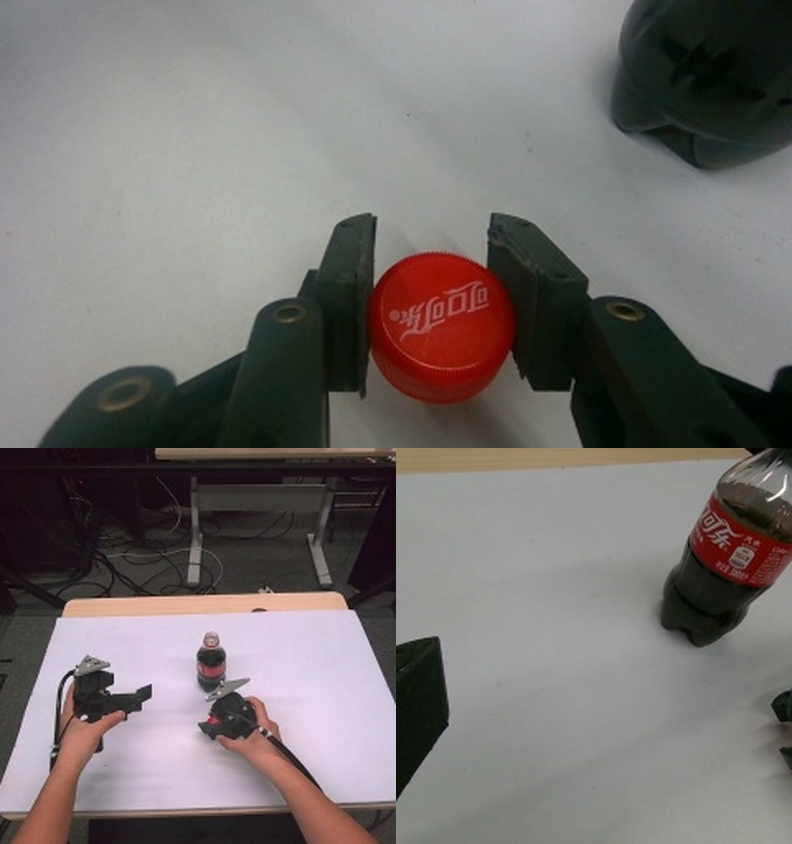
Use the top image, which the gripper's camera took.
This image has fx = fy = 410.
Operator: Is the cap @ (440, 323) farther from the camera than the point at (644, 384), or is it the other way around?
Robot: The cap @ (440, 323) is farther.
Operator: Distance of the point at (690, 98) from camera < 0.3 m?
Robot: Yes.
Operator: how far away is the point at (510, 254) from the camera in this shot
Answer in meters.
Robot: It's roughly 0.083 m from the lens.
Operator: The point at (510, 254) and the cap @ (440, 323): distance, in meters?
Robot: Straight line: 0.020 m.
Operator: What is the Euclidean distance between the point at (631, 49) and the point at (690, 98), in meters?
Robot: That's roughly 0.021 m.
Operator: camera to the point at (147, 362) distance pls
Answer in meters.
Robot: Somewhere near 0.114 m.
Operator: The point at (173, 188) — depth, in meters?
Robot: 0.135 m.
Operator: In this photo, does the point at (631, 49) lie less than 0.2 m from the point the shot was taken from?
Robot: Yes.
